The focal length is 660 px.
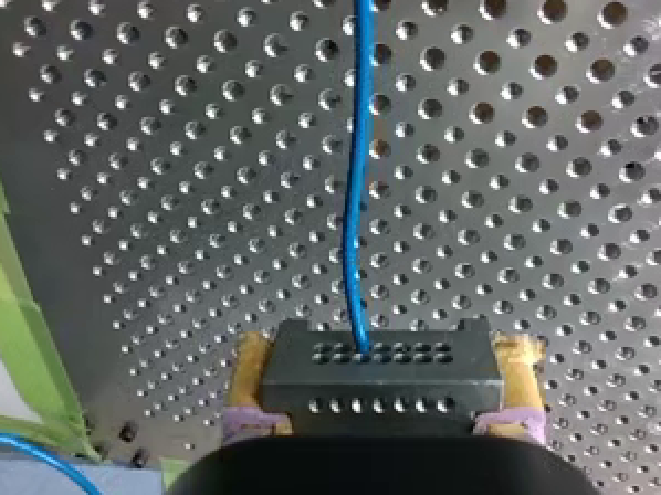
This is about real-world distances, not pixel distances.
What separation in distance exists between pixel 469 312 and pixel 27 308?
25.2 centimetres

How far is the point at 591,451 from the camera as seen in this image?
1.210 feet

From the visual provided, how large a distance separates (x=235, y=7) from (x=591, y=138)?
0.470ft

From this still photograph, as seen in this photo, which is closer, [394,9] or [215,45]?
[394,9]

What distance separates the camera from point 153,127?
0.981 ft

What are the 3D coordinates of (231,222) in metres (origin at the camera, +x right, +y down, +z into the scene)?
(-0.047, -0.012, 0.321)

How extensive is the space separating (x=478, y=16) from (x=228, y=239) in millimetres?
158

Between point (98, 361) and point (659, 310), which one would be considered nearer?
point (659, 310)

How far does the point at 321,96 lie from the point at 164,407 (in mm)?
254

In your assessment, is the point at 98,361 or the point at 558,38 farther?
the point at 98,361

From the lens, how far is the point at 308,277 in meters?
0.33

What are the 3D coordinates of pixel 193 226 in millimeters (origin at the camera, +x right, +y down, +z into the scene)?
(-66, -10, 327)

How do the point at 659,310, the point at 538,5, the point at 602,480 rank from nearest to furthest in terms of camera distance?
1. the point at 538,5
2. the point at 659,310
3. the point at 602,480

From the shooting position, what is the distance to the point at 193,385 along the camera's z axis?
40.7cm

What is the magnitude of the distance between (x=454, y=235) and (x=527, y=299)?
0.05m

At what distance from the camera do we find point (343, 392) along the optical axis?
110 millimetres

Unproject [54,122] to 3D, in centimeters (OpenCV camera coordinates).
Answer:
(-12.2, -5.5, 30.7)

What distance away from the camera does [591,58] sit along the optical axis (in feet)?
0.77

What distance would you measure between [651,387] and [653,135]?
0.14m

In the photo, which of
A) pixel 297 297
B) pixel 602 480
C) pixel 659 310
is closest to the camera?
pixel 659 310

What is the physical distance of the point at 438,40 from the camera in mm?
242

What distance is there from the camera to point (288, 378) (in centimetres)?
11.2

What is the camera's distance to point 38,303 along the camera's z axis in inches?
15.43
